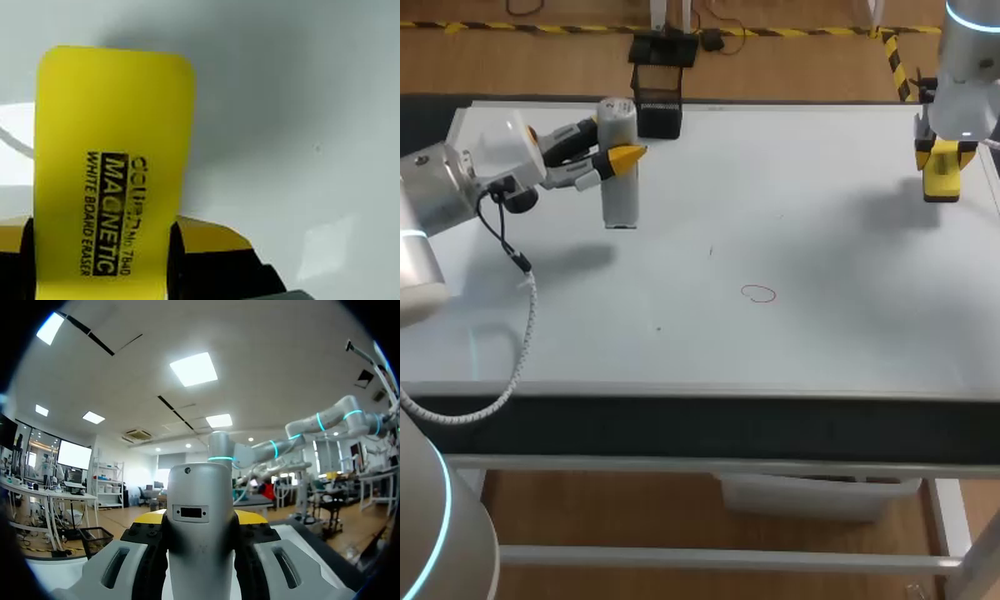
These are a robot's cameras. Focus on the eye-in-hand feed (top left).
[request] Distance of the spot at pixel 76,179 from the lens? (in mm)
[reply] 85 millimetres
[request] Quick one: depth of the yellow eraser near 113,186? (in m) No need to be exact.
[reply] 0.09 metres
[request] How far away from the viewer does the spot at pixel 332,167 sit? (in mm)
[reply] 198 millimetres
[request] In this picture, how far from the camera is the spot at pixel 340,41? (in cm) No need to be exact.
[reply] 18 centimetres
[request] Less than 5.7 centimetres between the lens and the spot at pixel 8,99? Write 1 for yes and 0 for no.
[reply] 0
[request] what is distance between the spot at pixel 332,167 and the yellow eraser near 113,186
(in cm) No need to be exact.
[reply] 16 centimetres
